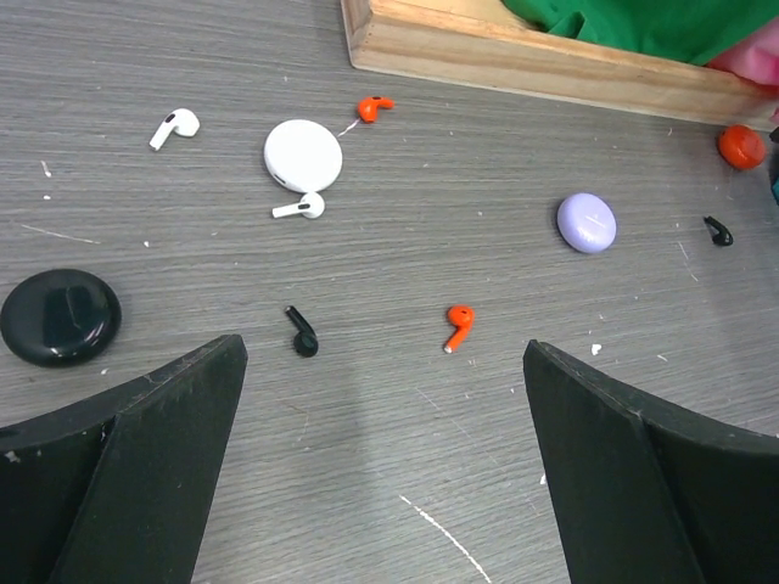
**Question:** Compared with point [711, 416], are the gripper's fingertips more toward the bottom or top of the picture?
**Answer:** The gripper's fingertips are nearer the top of the picture than point [711, 416].

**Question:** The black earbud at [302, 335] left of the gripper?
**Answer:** yes

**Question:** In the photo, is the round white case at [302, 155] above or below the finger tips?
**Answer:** In the photo, the round white case at [302, 155] is above the finger tips.

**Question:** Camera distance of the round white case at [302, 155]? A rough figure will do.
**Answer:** 297 millimetres from the camera.

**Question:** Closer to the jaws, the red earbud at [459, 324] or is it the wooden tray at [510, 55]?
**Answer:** The red earbud is the nearer one.

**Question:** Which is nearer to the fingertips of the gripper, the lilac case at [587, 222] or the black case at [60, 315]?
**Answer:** the black case

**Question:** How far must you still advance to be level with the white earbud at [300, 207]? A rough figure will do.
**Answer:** 146 millimetres from the fingertips.

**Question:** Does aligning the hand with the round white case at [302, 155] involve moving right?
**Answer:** no

